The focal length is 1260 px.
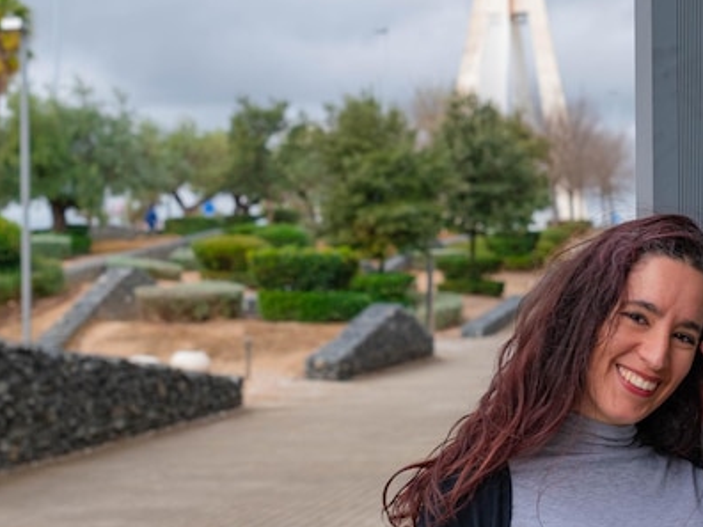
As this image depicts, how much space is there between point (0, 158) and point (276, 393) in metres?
24.9

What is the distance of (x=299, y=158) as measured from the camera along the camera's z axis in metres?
48.7

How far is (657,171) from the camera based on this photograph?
2060mm

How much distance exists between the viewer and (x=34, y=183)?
39979mm

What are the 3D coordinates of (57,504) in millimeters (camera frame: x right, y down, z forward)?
(-2248, 1848, 9663)

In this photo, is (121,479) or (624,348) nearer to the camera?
(624,348)

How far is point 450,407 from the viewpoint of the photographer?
1582cm

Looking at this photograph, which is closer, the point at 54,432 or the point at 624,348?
the point at 624,348

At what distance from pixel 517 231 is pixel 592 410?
119 ft

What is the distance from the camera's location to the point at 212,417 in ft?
50.3

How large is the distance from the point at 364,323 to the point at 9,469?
1048 centimetres

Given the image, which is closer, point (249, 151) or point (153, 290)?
point (153, 290)

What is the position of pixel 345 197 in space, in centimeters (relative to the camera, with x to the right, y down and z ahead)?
(-14, -153, 2947)

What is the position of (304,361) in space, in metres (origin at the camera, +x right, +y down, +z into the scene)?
(-0.79, 1.63, 21.13)

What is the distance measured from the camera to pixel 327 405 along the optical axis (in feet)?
54.2

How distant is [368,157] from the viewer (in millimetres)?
29295

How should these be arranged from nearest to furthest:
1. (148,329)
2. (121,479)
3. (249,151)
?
(121,479)
(148,329)
(249,151)

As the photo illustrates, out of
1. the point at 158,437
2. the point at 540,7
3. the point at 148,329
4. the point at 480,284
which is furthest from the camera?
the point at 540,7

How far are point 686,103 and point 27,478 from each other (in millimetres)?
9775

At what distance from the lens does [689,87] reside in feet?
6.70

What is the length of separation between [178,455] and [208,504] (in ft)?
9.67

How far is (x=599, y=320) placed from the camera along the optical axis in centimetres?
180

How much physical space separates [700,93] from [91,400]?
36.4ft
